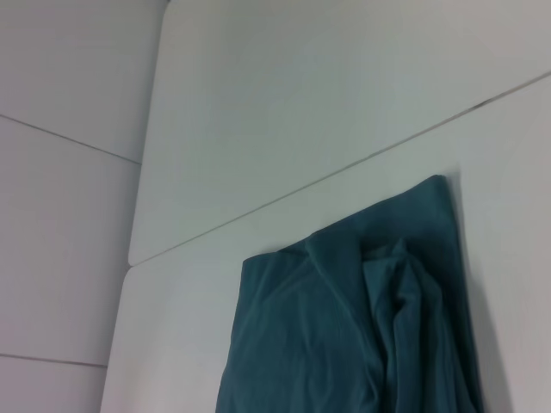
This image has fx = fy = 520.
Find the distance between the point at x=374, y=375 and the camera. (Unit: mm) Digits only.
371
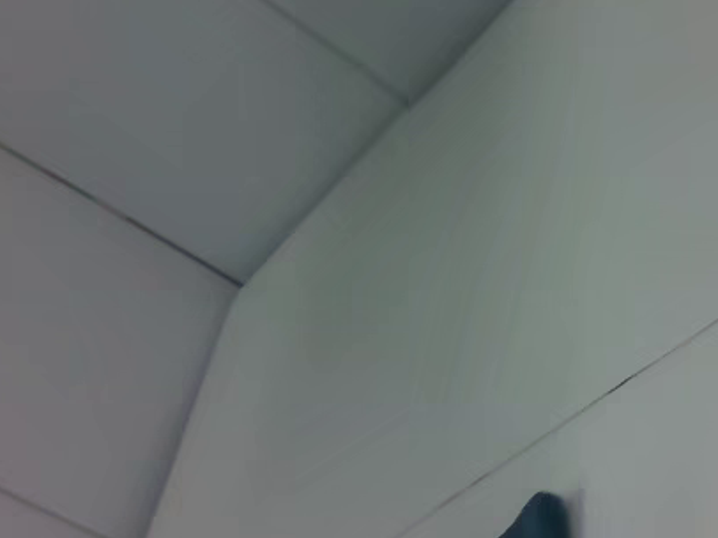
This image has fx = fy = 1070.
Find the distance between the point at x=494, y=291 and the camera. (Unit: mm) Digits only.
708
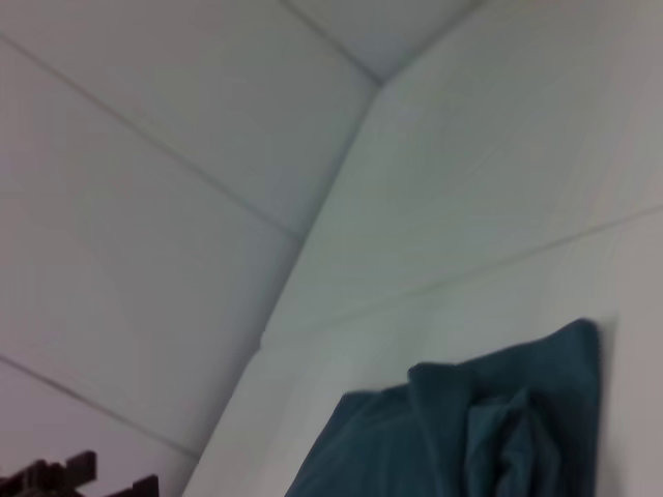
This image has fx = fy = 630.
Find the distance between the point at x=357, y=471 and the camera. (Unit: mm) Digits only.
439
